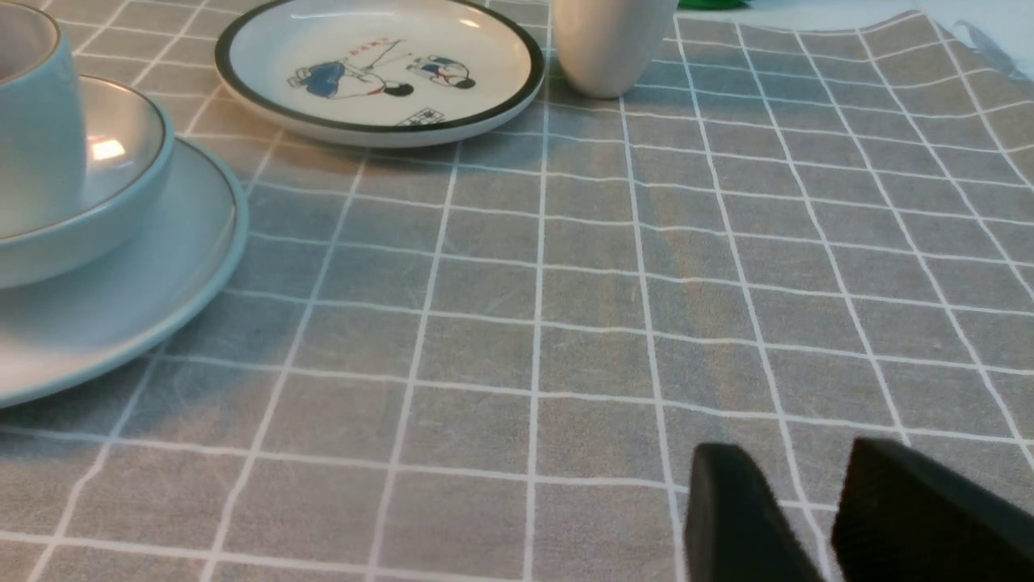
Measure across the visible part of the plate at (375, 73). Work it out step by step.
Physical size ~ 17.5 cm
Edges: (219, 73), (543, 73)
Apparent size = 543 - 219 = 324 px
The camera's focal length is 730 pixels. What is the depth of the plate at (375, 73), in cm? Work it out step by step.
Distance = focal length * physical size / apparent size = 730 * 17.5 / 324 = 39.4 cm
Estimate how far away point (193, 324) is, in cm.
29.0
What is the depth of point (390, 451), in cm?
25.6
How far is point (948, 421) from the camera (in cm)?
29.1
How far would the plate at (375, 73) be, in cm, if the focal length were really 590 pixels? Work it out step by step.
Distance = focal length * physical size / apparent size = 590 * 17.5 / 324 = 31.9 cm
